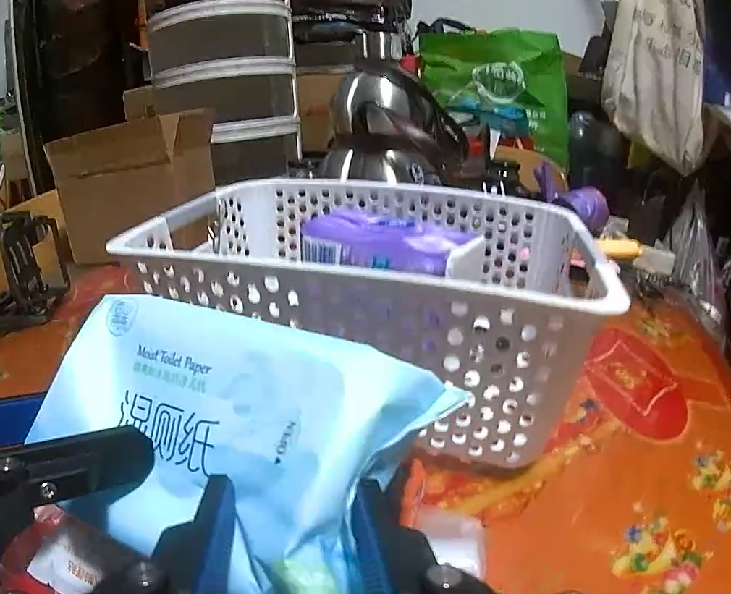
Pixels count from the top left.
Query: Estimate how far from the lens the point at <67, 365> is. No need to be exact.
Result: Approximately 13 cm
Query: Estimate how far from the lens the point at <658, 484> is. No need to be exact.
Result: Approximately 24 cm
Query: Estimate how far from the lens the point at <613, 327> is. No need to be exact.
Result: Approximately 43 cm
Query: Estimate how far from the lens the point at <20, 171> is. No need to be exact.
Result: Approximately 132 cm
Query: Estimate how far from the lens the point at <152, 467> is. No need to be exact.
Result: Approximately 12 cm
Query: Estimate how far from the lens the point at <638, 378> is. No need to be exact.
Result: Approximately 35 cm
